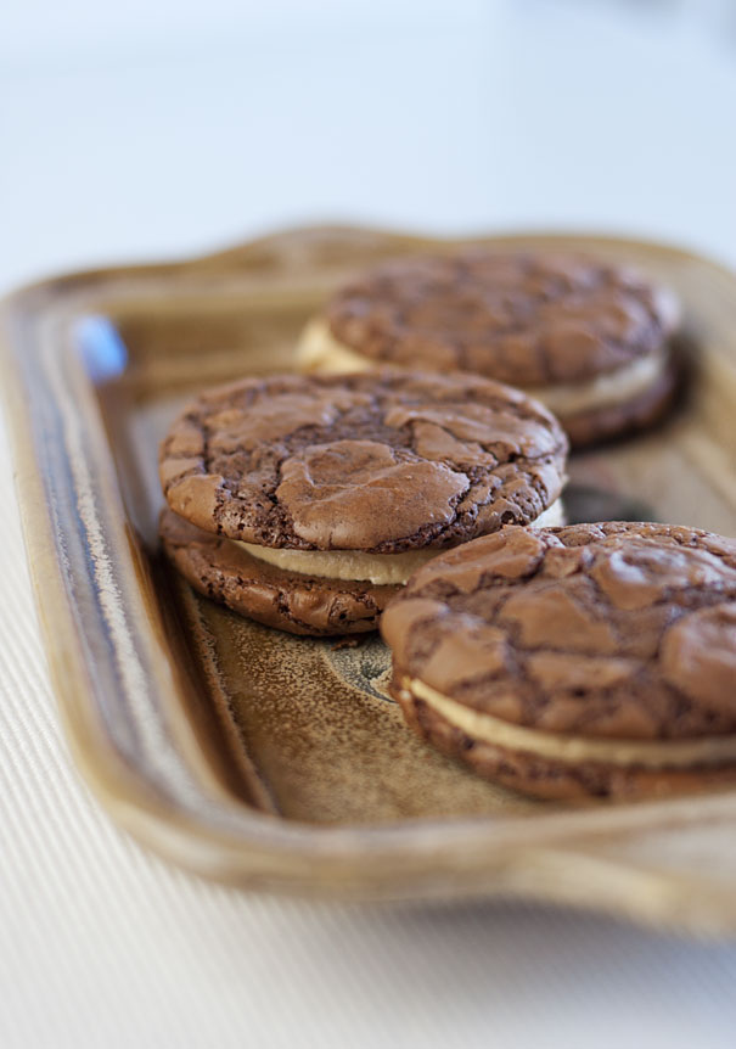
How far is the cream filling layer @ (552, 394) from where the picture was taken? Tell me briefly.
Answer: The cream filling layer @ (552, 394) sits about 37.8 cm away.
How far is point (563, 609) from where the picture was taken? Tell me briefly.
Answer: Point (563, 609) sits about 27.8 cm away.
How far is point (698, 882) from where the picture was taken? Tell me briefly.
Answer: Point (698, 882) sits about 24.1 cm away.
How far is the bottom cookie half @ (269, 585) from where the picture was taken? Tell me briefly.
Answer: The bottom cookie half @ (269, 585) sits about 31.7 cm away.
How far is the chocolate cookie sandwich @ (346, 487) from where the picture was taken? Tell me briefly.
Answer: The chocolate cookie sandwich @ (346, 487) sits about 31.2 cm away.
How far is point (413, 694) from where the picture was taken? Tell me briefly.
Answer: Point (413, 694) sits about 28.4 cm away.
